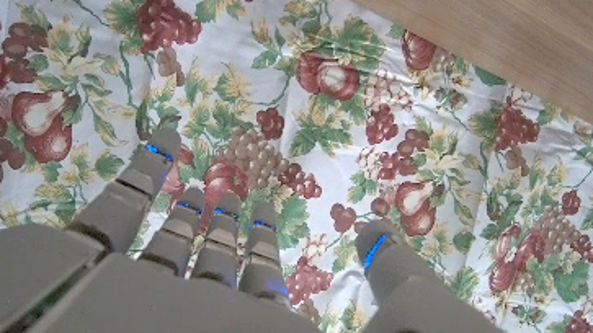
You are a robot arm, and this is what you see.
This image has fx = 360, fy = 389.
d(the spot at pixel [22, 39], the spot at pixel [169, 57]) (inches):
7.2
further back: the spot at pixel [533, 103] or the spot at pixel [17, 44]:
spot at pixel [533, 103]
closer one (the spot at pixel [169, 57], the spot at pixel [360, 168]):
spot at pixel [169, 57]
the spot at pixel [332, 330] minus the spot at pixel [25, 204] depth (inches):
6.2
the spot at pixel [22, 39] z distance from camera (inches):
17.5
direct distance the spot at pixel [17, 44]–the spot at pixel [25, 204] (inches):
7.5
